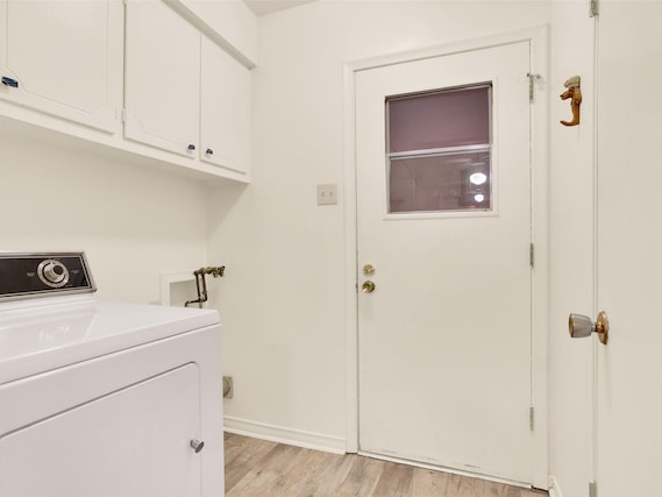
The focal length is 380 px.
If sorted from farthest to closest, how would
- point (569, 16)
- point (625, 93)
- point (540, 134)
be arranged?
point (540, 134) > point (569, 16) > point (625, 93)

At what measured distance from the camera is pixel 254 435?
87.4 inches

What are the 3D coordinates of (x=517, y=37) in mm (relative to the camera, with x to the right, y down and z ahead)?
(857, -974, 1776)

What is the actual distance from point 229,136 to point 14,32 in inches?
42.3

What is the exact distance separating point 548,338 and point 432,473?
2.83 feet

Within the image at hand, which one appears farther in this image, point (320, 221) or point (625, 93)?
point (320, 221)

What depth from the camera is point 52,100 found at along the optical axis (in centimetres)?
116

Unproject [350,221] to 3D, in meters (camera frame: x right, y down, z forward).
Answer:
(0.10, -0.14, 2.03)

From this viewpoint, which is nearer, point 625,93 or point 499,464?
point 625,93

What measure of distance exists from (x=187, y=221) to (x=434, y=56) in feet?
5.25

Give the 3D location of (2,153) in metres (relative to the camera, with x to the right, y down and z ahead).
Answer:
(-1.17, -0.34, 1.28)

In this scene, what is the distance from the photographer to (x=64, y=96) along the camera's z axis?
3.89 ft

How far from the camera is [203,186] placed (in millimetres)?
2290

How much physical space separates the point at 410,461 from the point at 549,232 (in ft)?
4.34

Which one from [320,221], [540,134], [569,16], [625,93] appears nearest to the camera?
[625,93]

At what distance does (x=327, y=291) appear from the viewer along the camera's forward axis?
2.09 meters

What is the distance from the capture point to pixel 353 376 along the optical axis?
2.04 m

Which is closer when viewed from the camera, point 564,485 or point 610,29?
point 610,29

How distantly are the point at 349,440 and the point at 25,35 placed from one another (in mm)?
2166

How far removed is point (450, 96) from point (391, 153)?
0.40m

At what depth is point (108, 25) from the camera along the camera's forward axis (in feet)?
4.39

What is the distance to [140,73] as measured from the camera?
1470 millimetres

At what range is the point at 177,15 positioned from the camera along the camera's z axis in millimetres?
1669
